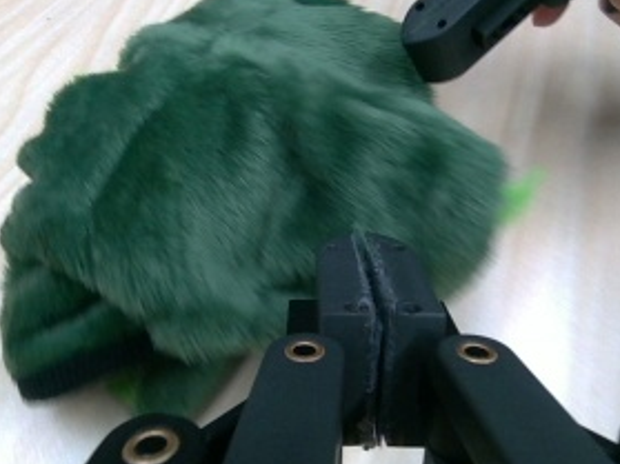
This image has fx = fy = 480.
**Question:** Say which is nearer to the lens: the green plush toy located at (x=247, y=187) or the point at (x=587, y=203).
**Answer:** the green plush toy located at (x=247, y=187)

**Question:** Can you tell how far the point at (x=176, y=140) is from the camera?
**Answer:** 13.5 centimeters

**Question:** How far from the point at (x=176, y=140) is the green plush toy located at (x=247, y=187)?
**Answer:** 2.4 centimeters

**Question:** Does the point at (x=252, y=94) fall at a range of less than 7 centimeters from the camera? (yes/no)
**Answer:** no

